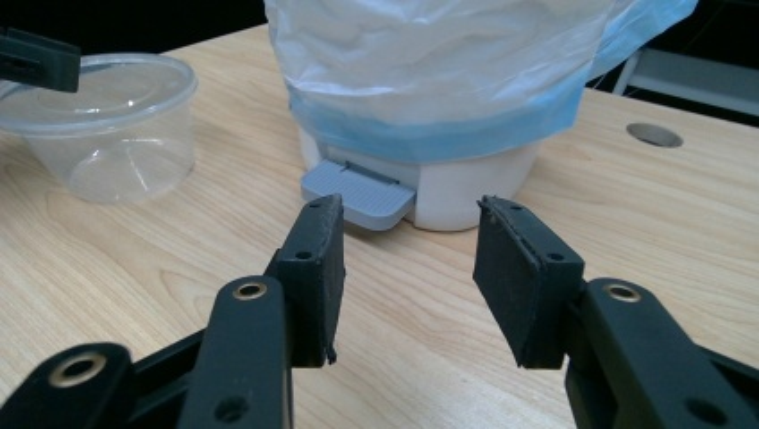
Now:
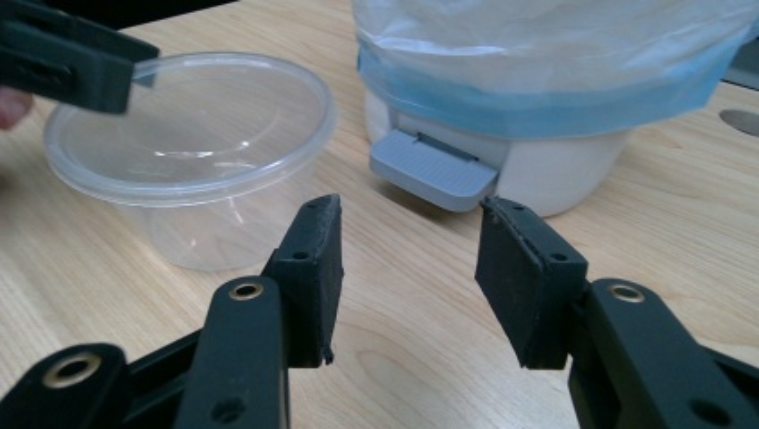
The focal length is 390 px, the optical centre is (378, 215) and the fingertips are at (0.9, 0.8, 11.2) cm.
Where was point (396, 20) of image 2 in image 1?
[310, 67]
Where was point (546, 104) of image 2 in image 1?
[438, 132]
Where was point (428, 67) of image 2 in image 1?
[340, 105]
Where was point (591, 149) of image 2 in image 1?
[491, 167]
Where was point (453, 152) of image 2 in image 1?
[377, 177]
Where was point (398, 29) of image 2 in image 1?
[311, 74]
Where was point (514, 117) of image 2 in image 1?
[416, 144]
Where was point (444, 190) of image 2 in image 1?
[367, 211]
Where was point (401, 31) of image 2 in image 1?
[314, 76]
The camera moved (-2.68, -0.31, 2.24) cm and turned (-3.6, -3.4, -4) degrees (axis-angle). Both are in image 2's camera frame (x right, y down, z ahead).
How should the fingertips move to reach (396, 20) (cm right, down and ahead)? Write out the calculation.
Match in image 1: (310, 67)
Lens distortion: small
With the camera's turn undone = (310, 67) rotated by (3.6, 3.4, 4) degrees = (344, 36)
Shift in x = 344 − 396 = -52 px
Pixels from centre = 344 − 378 = -34 px
Depth = (focal length × move right − pixels from centre × move ahead) ÷ shift = (390 × (-2.68) − (-34) × 2.24) ÷ (-52) = (-1045.2 − (-76.16)) ÷ (-52) = -969.04 ÷ (-52) = 18.6 cm
Right of the camera ≈ 0.9 cm
Down from the camera ≈ -9.4 cm
From the fingertips = (right, down, depth) − fingertips = (0.9, -9.4, 18.6) − (0.9, 0.8, 11.2) = (0.0, -10.2, 7.4) cm
Between the fingers? no
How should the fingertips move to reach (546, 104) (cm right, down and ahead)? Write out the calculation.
Match in image 1: (438, 132)
Lens distortion: small
With the camera's turn undone = (438, 132) rotated by (3.6, 3.4, 4) degrees = (470, 110)
Shift in x = 470 − 546 = -76 px
Pixels from centre = 470 − 378 = 92 px
Depth = (focal length × move right − pixels from centre × move ahead) ÷ shift = (390 × (-2.68) − 92 × 2.24) ÷ (-76) = (-1045.2 − 206.08) ÷ (-76) = -1251.28 ÷ (-76) = 16.5 cm
Right of the camera = (x − centre x) × depth ÷ focal length = (546 − 378) × 16.5 ÷ 390 = 7.1 cm
Down from the camera = (y − centre y) × depth ÷ focal length = (104 − 215) × 16.5 ÷ 390 = -4.7 cm
From the fingertips = (right, down, depth) − fingertips = (7.1, -4.7, 16.5) − (0.9, 0.8, 11.2) = (6.2, -5.5, 5.3) cm
Between the fingers? no
